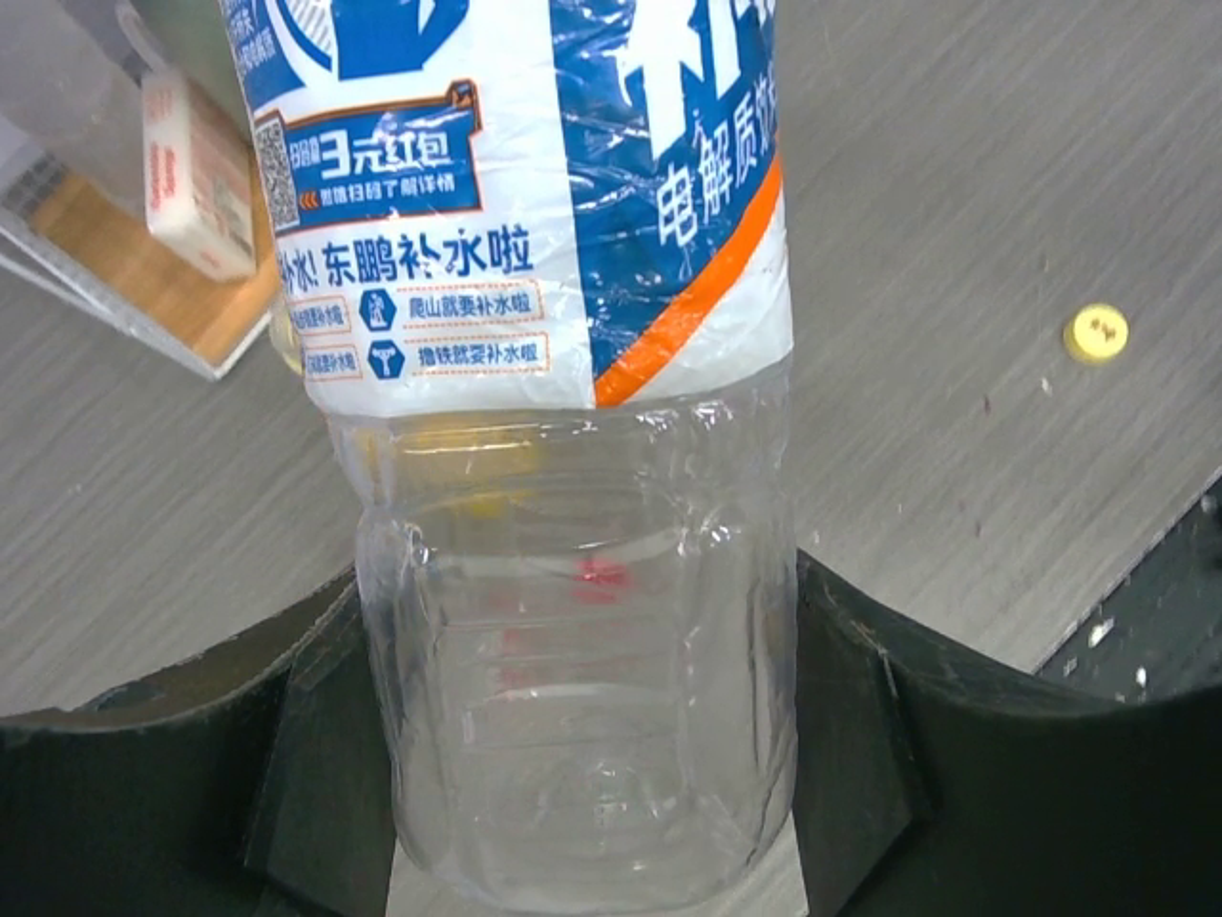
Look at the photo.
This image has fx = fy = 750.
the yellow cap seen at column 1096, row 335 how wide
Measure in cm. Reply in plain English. 3 centimetres, roughly.
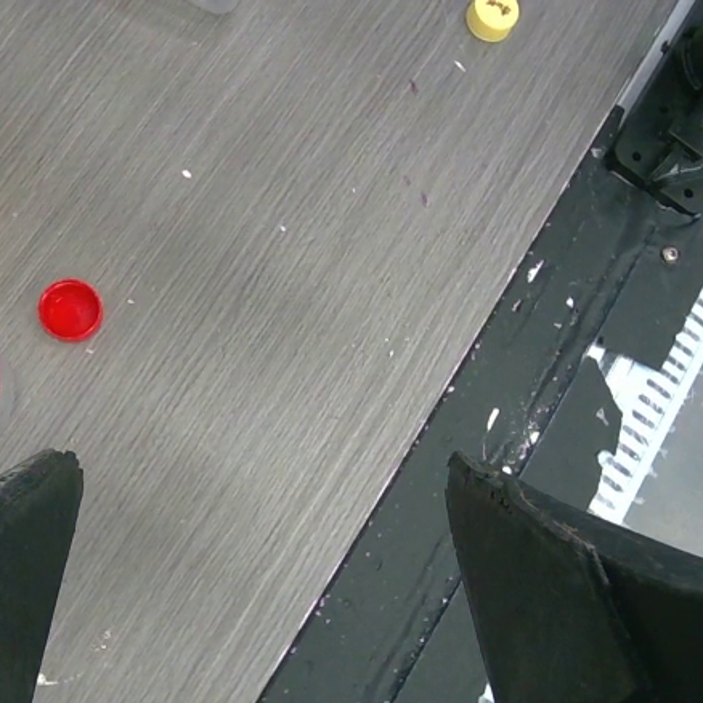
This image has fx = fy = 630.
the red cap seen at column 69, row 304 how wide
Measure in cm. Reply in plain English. 3 centimetres, roughly.
